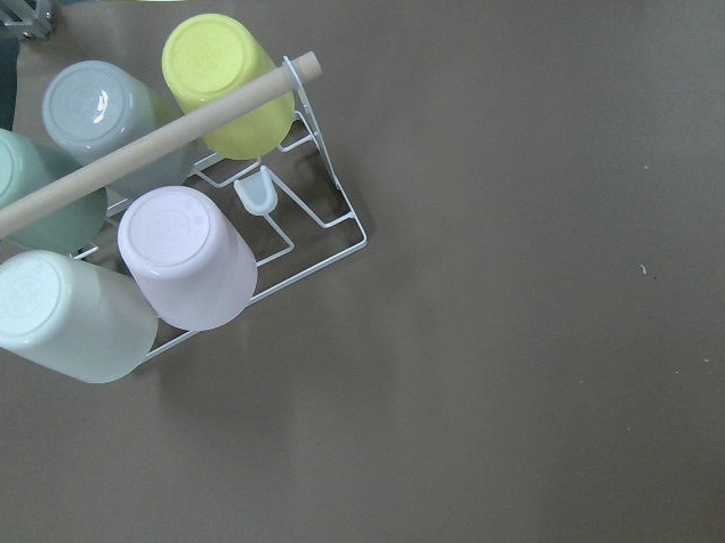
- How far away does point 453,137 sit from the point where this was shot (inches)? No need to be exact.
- 18 inches.
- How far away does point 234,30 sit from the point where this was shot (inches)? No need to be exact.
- 12 inches.
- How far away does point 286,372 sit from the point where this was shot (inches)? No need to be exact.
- 17 inches.
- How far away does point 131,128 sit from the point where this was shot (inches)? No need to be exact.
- 12 inches.
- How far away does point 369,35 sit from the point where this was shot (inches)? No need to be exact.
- 19 inches.
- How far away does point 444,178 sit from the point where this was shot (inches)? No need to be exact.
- 18 inches.
